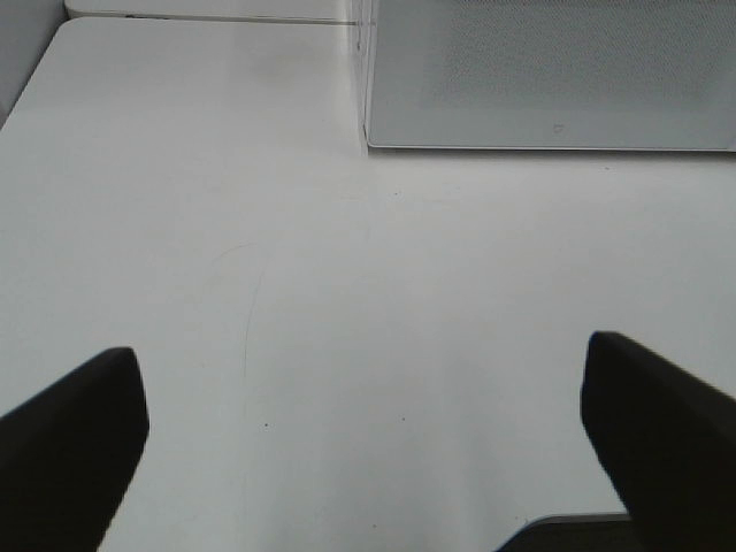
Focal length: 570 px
in-plane offset from the gripper's centerline to the microwave at (458,74) (metres; count right and up as positive)	[0.084, 0.041]
the microwave at (458,74) forward offset from fingertips along the approach axis (metres)	0.400
